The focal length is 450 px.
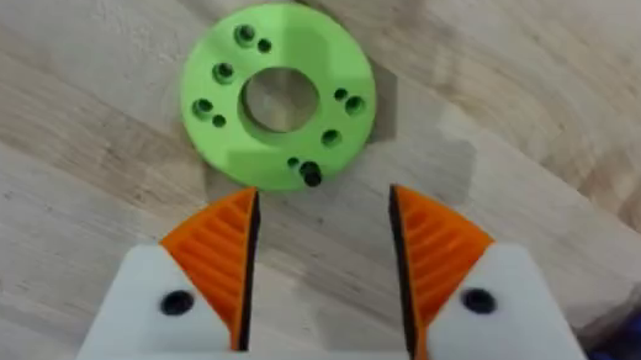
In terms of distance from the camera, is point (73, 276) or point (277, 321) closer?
point (73, 276)

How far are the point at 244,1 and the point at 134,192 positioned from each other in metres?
0.115

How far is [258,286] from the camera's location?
0.275 meters

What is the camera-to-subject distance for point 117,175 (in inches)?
9.28

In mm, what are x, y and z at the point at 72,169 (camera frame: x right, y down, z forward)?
(-129, -5, 232)

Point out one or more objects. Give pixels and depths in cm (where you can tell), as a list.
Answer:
- small black screw (311, 175): 21.3 cm
- bright green ring (275, 94)

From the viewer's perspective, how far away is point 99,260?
0.258 m

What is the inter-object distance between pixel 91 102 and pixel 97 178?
0.041 metres

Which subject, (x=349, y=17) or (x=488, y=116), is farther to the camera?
(x=488, y=116)

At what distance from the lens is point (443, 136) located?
0.794 ft

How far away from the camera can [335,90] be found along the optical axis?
205 mm

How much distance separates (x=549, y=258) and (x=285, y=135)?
18.7cm

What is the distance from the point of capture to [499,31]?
0.724 ft

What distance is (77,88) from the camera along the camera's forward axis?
0.704 feet

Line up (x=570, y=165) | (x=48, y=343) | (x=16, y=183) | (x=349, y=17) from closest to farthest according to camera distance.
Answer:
(x=349, y=17) < (x=16, y=183) < (x=570, y=165) < (x=48, y=343)

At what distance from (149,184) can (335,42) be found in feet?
0.406

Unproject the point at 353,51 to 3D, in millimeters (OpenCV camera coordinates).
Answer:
(14, -57, 198)

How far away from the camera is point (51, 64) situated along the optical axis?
0.686ft
